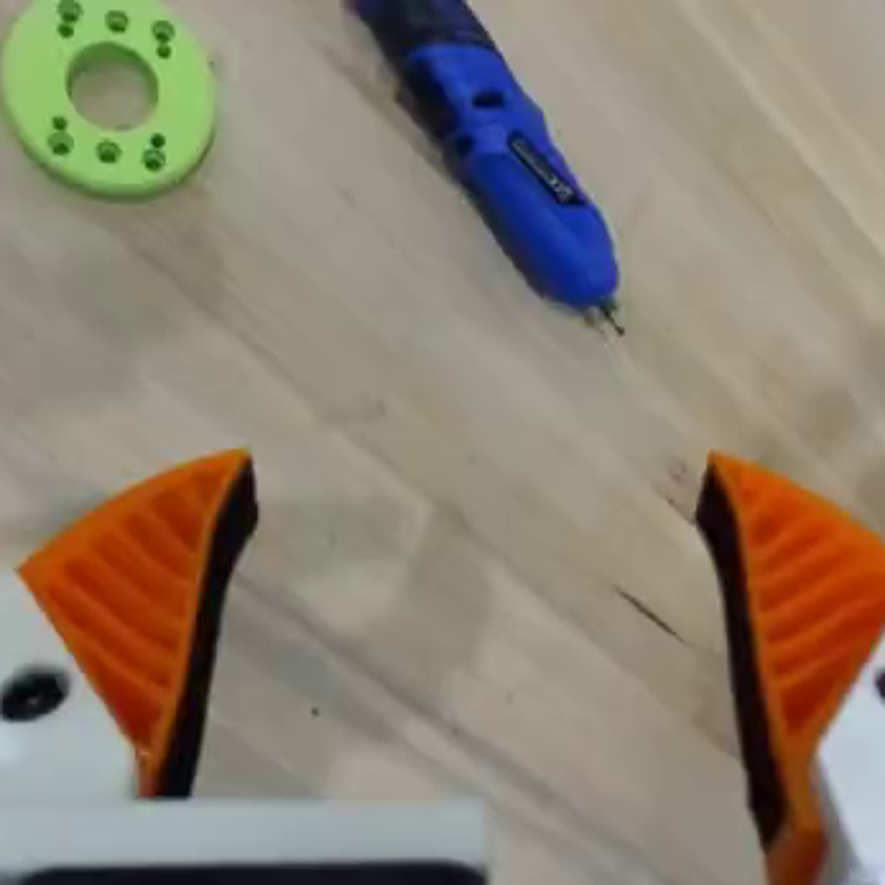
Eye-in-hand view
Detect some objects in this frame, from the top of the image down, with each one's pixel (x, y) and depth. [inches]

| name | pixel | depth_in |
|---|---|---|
| green plastic ring | [49, 42] | 15.6 |
| blue electric screwdriver | [462, 90] | 17.5 |

